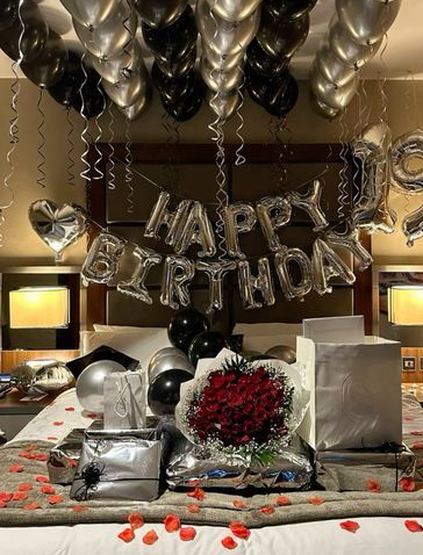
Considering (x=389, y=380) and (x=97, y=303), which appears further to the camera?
(x=97, y=303)

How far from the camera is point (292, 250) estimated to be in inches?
145

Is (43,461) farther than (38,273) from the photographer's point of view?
No

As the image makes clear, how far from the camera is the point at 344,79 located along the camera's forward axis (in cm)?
333

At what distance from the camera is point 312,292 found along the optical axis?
13.5 ft

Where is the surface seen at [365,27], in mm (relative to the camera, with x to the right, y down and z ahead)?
(569, -926, 2488)

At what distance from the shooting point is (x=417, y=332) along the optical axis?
406 cm

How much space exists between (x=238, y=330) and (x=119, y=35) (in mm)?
1803

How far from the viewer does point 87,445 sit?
198 centimetres

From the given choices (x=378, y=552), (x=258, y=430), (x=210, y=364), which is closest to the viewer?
(x=378, y=552)

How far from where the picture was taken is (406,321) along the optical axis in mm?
3874

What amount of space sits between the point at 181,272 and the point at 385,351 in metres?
1.73

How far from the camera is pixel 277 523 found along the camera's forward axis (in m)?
1.73

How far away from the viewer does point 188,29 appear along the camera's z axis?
111 inches

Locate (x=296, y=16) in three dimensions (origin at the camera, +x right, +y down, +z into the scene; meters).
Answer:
(0.31, -0.95, 2.45)

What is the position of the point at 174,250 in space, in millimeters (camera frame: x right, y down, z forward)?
(-196, -147, 3657)

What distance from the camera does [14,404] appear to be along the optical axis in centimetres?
344

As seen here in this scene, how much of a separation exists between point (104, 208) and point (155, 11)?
6.12ft

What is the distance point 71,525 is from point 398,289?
8.83ft

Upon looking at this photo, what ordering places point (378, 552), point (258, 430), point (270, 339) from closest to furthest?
point (378, 552) < point (258, 430) < point (270, 339)

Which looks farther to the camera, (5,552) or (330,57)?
(330,57)

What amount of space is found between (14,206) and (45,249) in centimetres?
32

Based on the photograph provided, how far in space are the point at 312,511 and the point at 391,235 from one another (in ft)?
8.70
